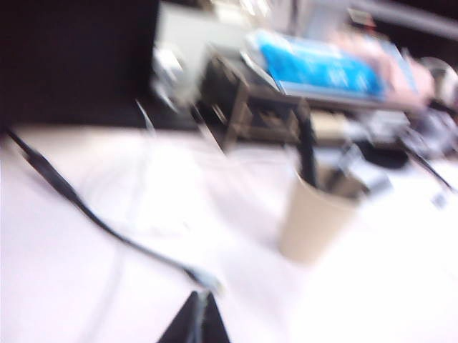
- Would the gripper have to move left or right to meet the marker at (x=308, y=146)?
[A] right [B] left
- [A]
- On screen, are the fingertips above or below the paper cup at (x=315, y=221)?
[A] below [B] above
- [A]
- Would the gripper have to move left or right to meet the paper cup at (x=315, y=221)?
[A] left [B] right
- [B]
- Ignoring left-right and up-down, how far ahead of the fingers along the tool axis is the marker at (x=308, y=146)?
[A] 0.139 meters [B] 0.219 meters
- [B]
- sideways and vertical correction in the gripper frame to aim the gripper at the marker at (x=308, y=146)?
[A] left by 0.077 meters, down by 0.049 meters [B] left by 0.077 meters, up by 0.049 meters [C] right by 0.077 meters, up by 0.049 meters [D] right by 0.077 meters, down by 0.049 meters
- [D]
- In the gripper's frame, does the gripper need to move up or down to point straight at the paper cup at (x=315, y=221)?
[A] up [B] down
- [B]
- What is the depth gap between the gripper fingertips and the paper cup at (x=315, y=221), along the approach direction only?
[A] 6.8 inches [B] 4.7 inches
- [A]
